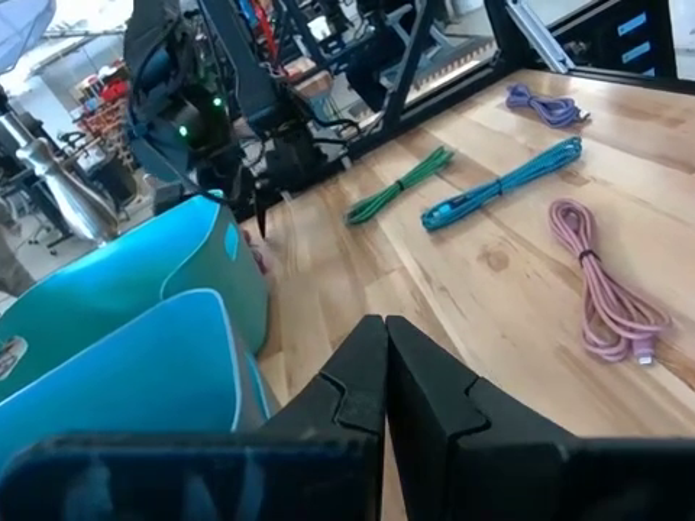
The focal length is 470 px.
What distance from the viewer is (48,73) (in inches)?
186.01

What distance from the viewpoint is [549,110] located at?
1.786 ft

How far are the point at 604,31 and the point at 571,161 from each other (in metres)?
0.420

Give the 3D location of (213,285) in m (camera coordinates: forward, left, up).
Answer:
(0.377, 0.108, -0.020)

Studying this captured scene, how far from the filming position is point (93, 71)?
4.827 meters

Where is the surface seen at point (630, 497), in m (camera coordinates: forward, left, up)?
(0.036, -0.022, -0.019)

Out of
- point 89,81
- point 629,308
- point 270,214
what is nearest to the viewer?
point 629,308

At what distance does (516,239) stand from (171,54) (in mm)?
373

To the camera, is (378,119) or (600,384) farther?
(378,119)

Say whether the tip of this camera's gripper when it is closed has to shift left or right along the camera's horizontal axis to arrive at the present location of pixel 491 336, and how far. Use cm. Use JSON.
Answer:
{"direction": "right", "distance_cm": 8.8}

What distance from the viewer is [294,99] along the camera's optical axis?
0.694m

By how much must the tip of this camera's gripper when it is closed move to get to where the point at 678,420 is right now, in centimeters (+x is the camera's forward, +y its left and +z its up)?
(11.1, -14.8, -5.6)

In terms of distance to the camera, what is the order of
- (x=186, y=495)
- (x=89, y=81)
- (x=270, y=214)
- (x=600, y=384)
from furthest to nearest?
(x=89, y=81) → (x=270, y=214) → (x=600, y=384) → (x=186, y=495)

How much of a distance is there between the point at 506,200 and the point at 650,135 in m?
0.137

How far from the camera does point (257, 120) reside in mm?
682

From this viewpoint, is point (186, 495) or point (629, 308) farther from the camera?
point (629, 308)

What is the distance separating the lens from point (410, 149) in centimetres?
67.5

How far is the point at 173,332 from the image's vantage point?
313 mm

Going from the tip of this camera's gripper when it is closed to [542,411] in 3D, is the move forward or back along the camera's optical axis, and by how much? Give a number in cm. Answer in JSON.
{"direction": "forward", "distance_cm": 14.8}

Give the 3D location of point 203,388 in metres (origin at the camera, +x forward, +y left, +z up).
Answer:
(0.330, 0.102, -0.091)

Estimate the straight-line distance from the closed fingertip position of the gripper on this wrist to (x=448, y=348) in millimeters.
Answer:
231

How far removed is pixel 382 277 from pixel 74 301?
0.362 metres

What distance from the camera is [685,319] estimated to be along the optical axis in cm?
26.1

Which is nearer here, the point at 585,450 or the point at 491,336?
the point at 585,450

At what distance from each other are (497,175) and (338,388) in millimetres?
467

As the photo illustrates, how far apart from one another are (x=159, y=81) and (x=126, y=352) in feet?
0.927

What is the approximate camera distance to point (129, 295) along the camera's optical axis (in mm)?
542
